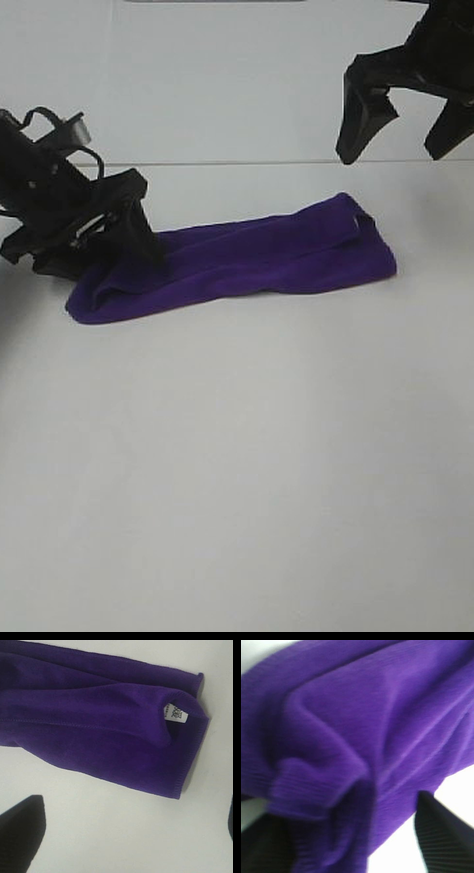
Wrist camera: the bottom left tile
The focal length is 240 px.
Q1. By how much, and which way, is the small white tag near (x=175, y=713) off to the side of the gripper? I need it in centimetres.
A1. right: 4.4 cm

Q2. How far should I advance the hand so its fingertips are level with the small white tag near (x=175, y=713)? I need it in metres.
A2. 0.147 m

